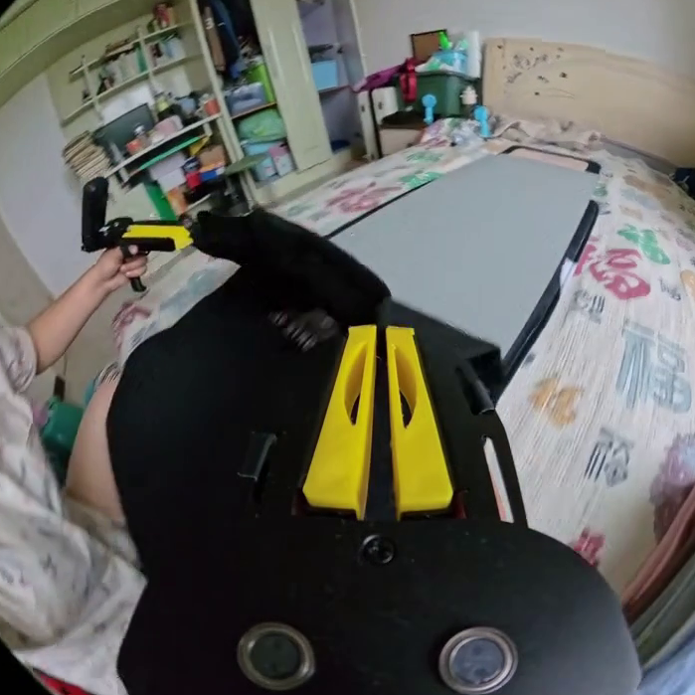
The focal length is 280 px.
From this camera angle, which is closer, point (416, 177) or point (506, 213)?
point (506, 213)

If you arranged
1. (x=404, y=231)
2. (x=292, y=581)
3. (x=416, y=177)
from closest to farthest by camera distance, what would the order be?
(x=292, y=581), (x=404, y=231), (x=416, y=177)

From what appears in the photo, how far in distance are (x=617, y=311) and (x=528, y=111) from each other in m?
2.285

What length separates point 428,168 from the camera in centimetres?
114.4

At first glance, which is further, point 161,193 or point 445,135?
point 161,193

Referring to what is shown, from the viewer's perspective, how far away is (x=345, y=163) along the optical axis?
11.165 feet

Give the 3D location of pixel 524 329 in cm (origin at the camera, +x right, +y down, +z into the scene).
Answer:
(32.3, -3.1, 44.7)

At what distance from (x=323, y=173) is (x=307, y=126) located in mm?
679

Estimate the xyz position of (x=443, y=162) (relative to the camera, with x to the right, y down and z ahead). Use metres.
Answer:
(0.463, -0.925, 1.162)

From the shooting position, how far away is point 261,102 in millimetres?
2302

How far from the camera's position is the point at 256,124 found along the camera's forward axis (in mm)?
2455

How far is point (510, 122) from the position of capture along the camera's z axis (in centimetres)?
139.0

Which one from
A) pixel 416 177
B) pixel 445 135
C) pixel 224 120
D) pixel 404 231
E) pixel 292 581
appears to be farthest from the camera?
pixel 224 120

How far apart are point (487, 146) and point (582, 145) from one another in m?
0.731

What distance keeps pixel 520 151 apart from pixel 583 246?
112.6 centimetres

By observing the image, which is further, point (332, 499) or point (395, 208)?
point (395, 208)

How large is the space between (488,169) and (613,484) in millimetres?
1279

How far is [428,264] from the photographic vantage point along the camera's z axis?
62.9 centimetres

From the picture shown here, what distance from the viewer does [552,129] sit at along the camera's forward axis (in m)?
1.262

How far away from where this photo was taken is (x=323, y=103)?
111.59 inches

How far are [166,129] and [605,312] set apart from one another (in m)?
3.462

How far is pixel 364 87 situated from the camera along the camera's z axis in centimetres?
205.1

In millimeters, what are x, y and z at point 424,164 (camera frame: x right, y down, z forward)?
(370, -929, 1207)
